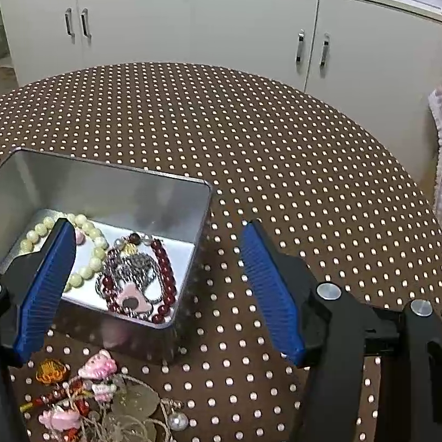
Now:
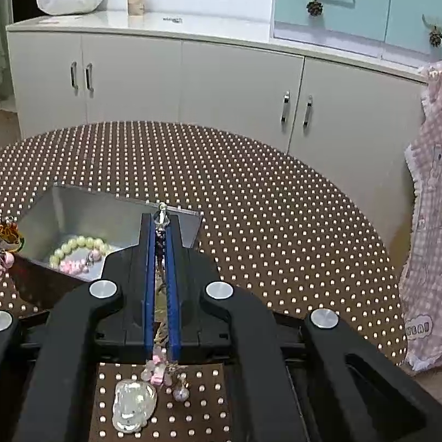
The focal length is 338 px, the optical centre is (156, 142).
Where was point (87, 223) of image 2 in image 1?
[66, 195]
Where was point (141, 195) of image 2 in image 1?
[137, 145]
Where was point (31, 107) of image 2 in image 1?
[26, 60]
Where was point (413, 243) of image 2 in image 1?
[438, 197]
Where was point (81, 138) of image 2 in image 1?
[68, 87]
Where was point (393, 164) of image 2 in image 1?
[416, 110]
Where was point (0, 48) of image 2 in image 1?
out of view
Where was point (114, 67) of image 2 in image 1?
[111, 11]
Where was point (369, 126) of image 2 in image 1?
[391, 67]
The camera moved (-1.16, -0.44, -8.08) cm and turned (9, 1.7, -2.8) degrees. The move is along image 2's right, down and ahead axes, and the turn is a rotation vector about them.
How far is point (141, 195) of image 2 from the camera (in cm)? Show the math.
In image 1: (137, 145)
Lens distortion: small
Without the rotation = (137, 145) rotated by (-9, -1.7, 2.8) degrees = (125, 197)
Parallax in x = 125 − 141 = -16 px
Pixels from centre = 125 − 156 = -31 px
Depth = (focal length × move right − pixels from centre × move ahead) / parallax = (338 × (-1.16) − (-31) × (-8.08)) / (-16) = (-392.08 − 250.48) / (-16) = -642.56 / (-16) = 40.2 cm
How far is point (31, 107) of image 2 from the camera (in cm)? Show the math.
In image 1: (26, 60)
Lens distortion: too large to triangulate
Depth ≈ 136.5 cm
